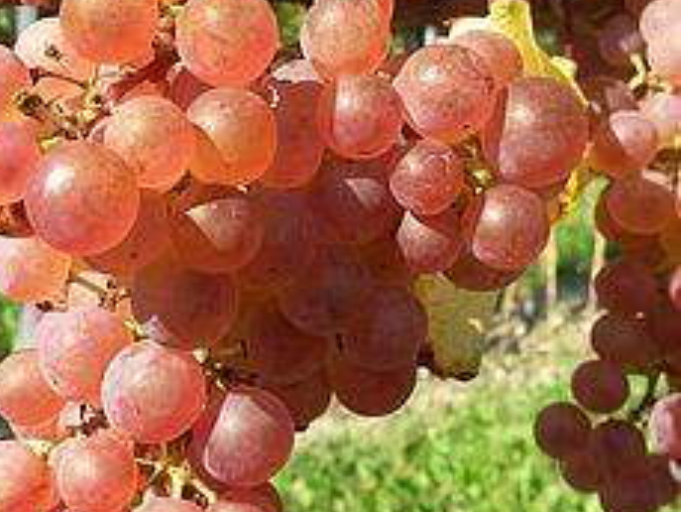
Width across the pink grape at pixel (81, 197), please. Use millimeters.
about 15 mm
Estimate, in the real 3D scene, the distance from the grape cluster at pixel (200, 334) to the pink grape at pixel (81, 197). Use millimeters.
about 31 mm
Please tell me the depth of the yellowing leaf at pixel (521, 37) as seen from the camera. Use millimeters.
about 394 mm
